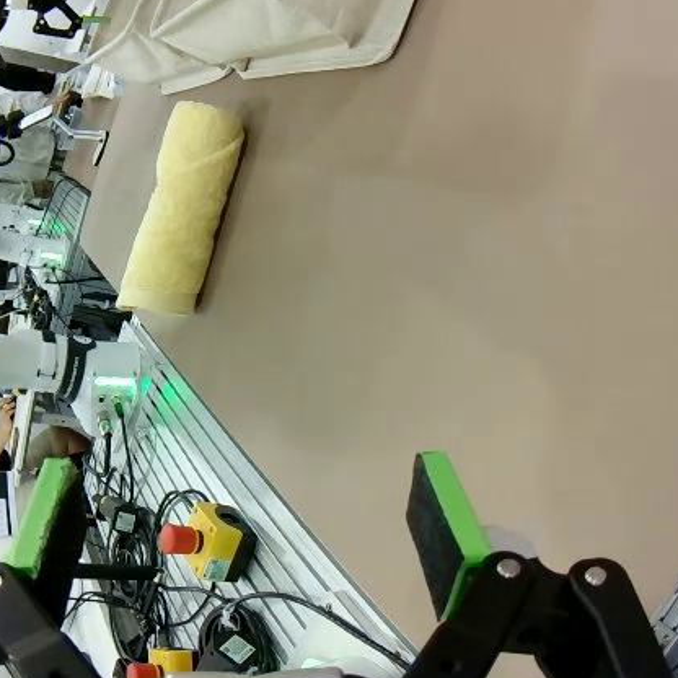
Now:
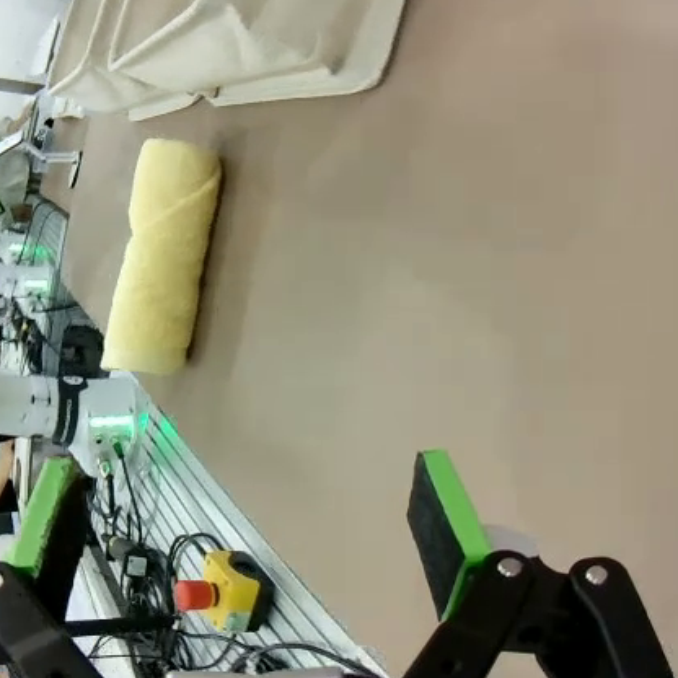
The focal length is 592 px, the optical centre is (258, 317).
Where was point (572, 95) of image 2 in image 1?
[550, 67]
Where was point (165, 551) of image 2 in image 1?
[154, 509]
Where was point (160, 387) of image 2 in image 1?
[170, 328]
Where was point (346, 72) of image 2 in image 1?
[363, 45]
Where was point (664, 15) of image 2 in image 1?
[631, 2]
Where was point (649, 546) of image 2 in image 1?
[598, 446]
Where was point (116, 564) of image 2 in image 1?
[105, 522]
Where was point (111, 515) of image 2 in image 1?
[105, 475]
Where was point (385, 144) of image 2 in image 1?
[391, 109]
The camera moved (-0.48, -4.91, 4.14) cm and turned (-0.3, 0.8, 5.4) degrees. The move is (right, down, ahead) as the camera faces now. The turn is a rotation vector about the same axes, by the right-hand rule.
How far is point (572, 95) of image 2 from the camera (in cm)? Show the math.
Same point in image 1: (550, 67)
Lens distortion: too large to triangulate
Depth ≈ 23.8 cm
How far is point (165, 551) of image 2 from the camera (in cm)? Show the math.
Same point in image 1: (154, 509)
Lens distortion: too large to triangulate
Depth ≈ 91.8 cm
